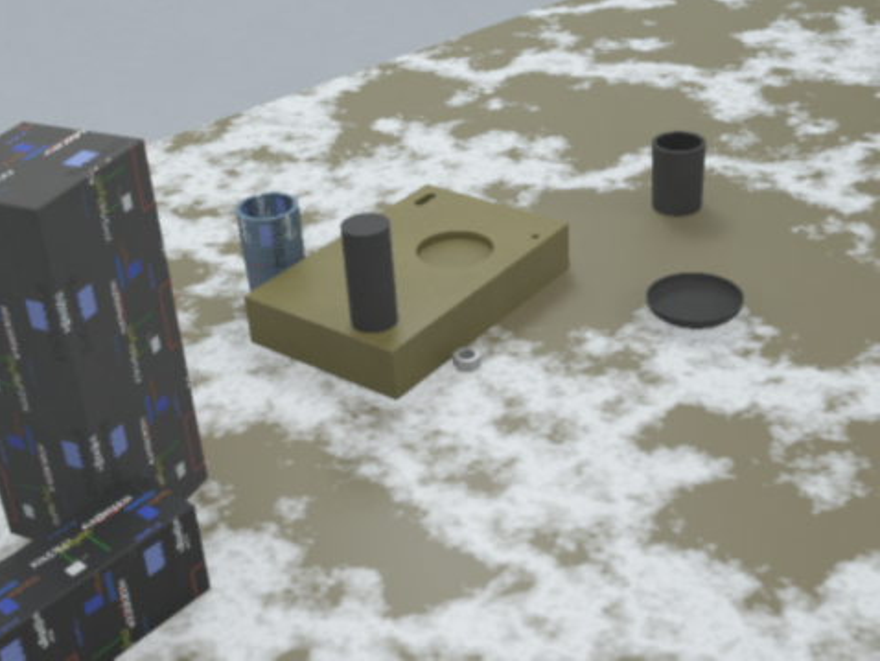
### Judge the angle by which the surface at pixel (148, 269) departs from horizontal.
90 degrees

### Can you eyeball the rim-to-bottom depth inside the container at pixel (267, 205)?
2.6 inches

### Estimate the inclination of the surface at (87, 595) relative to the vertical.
0 degrees

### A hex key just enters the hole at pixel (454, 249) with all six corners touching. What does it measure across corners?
2.1 inches

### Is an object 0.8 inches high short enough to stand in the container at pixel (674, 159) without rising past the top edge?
Yes

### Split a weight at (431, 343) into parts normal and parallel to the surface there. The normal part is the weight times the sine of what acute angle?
0 degrees

